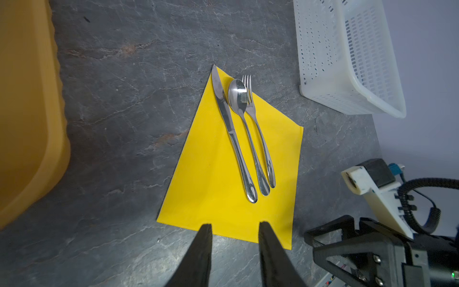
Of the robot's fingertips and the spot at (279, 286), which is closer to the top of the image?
the robot's fingertips

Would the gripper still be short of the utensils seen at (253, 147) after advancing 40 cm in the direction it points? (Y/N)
N

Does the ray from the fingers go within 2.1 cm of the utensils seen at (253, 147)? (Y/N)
N

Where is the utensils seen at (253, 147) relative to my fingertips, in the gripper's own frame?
3.4 cm right, 2.8 cm down, 14.9 cm forward

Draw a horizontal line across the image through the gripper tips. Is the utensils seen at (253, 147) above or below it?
above

